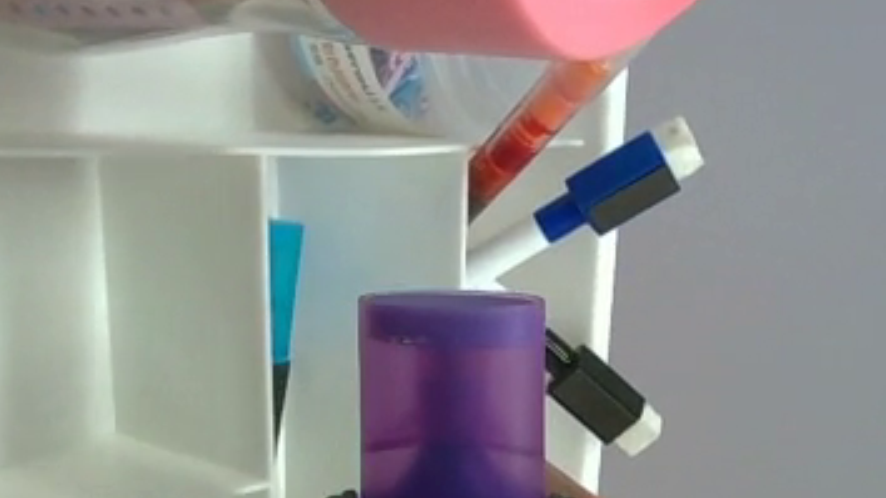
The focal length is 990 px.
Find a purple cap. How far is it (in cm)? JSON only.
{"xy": [454, 361], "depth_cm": 12.1}
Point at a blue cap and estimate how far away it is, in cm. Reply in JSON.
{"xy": [286, 233], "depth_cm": 21.4}
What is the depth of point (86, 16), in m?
0.137
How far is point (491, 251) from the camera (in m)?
0.239
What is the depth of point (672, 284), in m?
0.406
